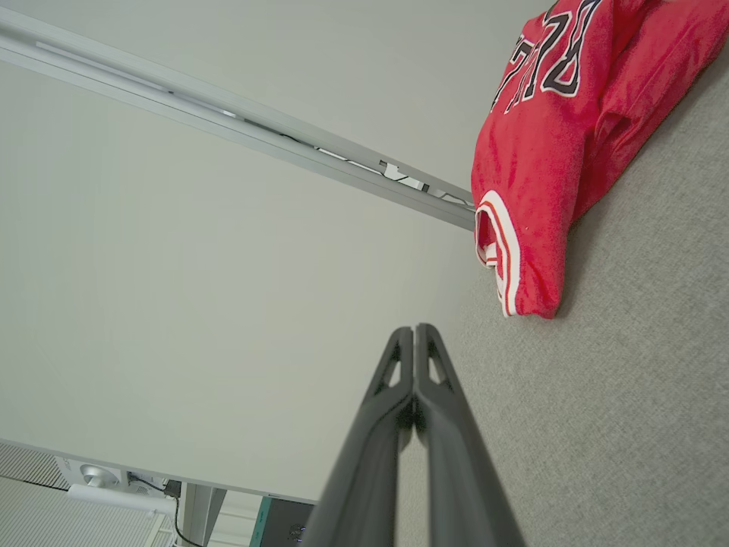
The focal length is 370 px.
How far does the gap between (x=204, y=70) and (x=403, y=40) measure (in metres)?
0.322

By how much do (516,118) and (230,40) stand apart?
0.549 m

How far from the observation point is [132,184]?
0.737m

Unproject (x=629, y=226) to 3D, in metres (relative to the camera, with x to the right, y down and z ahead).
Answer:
(0.150, -0.027, 0.199)

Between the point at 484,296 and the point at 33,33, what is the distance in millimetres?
815

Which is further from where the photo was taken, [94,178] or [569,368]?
[94,178]

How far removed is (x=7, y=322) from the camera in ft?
2.821

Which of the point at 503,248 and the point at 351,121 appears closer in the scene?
the point at 503,248

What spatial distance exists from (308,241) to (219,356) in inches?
13.57

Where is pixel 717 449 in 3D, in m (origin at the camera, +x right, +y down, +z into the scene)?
(0.131, 0.065, 0.117)

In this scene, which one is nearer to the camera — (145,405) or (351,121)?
(351,121)

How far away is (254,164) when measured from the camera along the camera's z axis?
705mm

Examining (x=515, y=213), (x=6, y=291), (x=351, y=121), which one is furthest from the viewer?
(x=6, y=291)

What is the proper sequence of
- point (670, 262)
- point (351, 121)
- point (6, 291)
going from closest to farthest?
point (670, 262) < point (351, 121) < point (6, 291)

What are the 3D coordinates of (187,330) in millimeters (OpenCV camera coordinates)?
(-376, 123, 842)

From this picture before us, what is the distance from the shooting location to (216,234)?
757 mm

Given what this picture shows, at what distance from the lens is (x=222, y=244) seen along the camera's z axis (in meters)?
0.765

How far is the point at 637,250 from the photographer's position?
18.6 cm

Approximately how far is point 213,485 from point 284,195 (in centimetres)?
82.8

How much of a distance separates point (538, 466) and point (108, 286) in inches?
34.43

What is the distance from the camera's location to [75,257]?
798 millimetres

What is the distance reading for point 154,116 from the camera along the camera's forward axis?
2.274 feet

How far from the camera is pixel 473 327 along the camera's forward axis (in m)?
0.351
